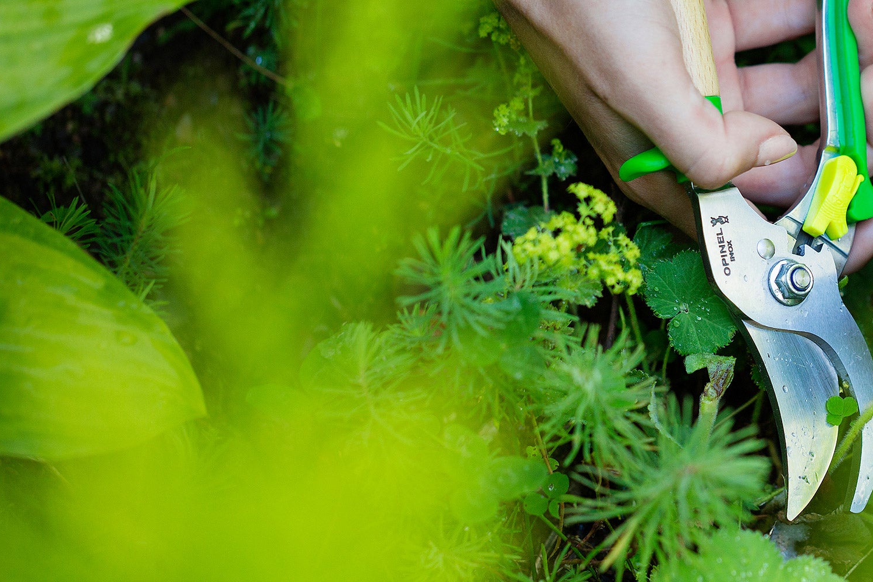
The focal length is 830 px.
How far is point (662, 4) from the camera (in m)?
0.28
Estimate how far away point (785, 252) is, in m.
0.29
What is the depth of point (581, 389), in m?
0.23
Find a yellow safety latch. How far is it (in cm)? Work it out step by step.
Position in the image: (832, 198)
Endpoints: (818, 235), (846, 156)
Size in pixels = sqrt((846 - 818)^2 + (235 - 156)^2) = 84 px
Physical size ≈ 3.0 cm
Depth = focal length * physical size / size in pixels = 830 * 3.0 / 84 = 29.6 cm
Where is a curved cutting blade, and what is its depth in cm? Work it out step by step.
Position in the image: (798, 407)
Endpoints: (787, 333), (808, 503)
Size in pixels = sqrt((808 - 787)^2 + (503 - 333)^2) = 171 px
Physical size ≈ 5.8 cm
Depth = focal length * physical size / size in pixels = 830 * 5.8 / 171 = 28.2 cm
